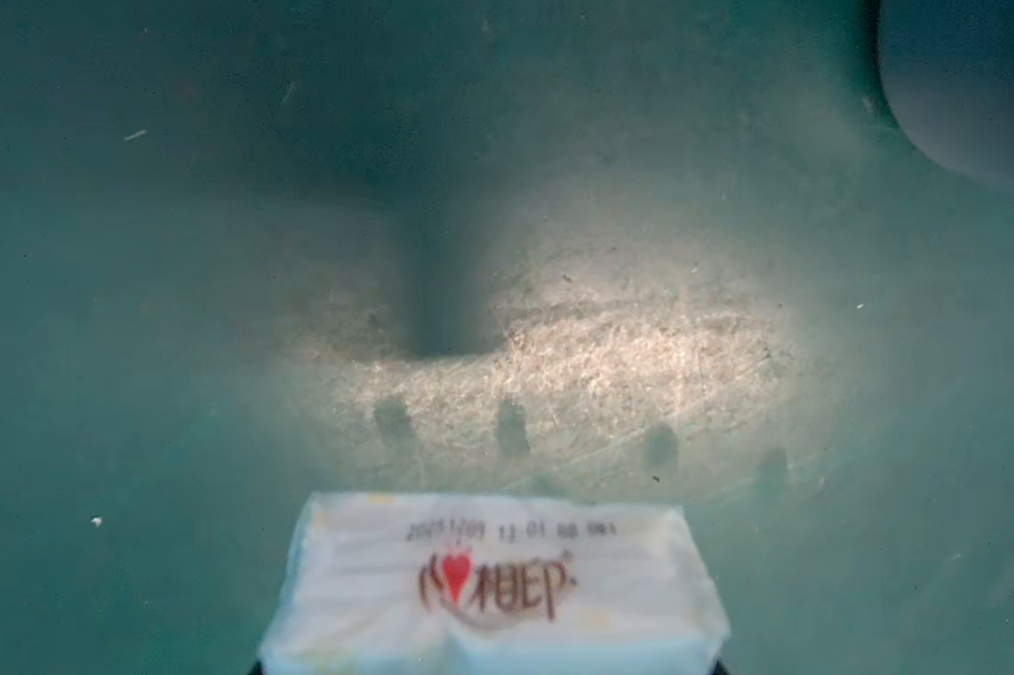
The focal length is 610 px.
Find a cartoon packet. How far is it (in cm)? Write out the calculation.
Position in the image: (506, 631)
Edge pixels: (269, 628), (728, 628)
Size in pixels = 728 − 269 = 459 px
Real size ≈ 5.2 cm
Distance = focal length × real size / size in pixels = 610 × 5.2 / 459 = 6.9 cm
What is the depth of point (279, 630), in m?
0.068
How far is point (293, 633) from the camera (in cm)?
6.7
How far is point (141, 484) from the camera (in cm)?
18.2
